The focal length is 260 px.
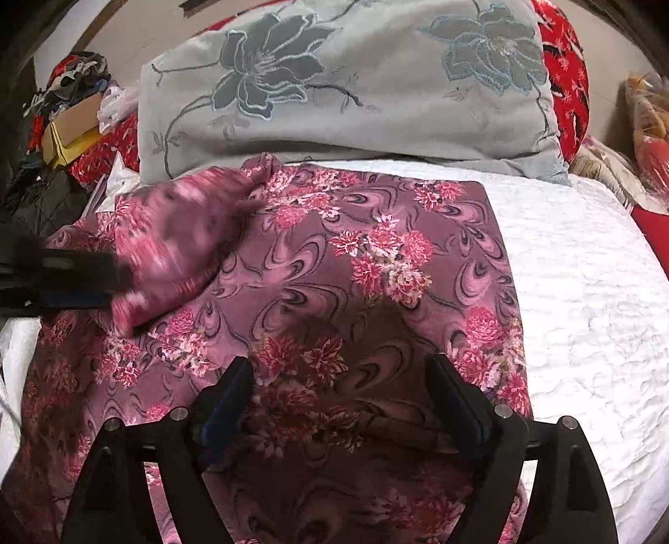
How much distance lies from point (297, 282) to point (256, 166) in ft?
0.502

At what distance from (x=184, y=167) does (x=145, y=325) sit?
290mm

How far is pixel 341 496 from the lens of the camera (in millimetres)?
77

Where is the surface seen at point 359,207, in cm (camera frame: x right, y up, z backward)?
(1.9, 4.8, -19.1)

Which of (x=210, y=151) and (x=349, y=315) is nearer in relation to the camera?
(x=349, y=315)

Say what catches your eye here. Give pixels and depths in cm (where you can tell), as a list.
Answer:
- plastic bag [652,124]
- white quilted bedspread [588,294]
- purple-pink flowered garment [333,269]: 16.1 cm

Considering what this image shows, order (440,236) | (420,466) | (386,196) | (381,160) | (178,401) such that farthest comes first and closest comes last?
(381,160) → (386,196) → (440,236) → (178,401) → (420,466)

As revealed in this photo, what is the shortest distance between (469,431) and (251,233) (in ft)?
0.627

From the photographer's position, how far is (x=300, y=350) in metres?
0.129

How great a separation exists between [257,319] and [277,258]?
0.157ft

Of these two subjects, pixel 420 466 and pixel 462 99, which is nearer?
pixel 420 466

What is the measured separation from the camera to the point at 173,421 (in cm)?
6.3

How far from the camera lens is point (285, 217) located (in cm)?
20.0

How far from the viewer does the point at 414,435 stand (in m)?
0.090

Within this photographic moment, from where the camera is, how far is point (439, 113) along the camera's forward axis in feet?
0.751

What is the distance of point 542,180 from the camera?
0.223 m

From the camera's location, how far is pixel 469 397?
0.242 feet

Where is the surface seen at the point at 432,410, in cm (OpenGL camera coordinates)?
(4.2, -5.9, -9.6)
